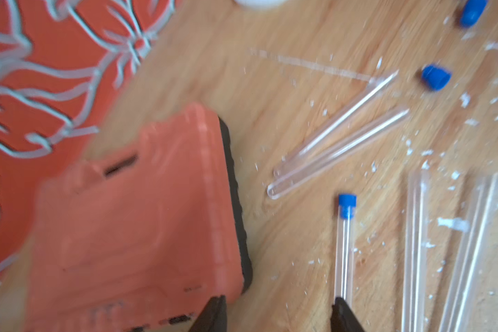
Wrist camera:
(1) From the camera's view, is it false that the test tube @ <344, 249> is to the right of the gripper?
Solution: No
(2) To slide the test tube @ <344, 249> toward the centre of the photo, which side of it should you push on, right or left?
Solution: Right
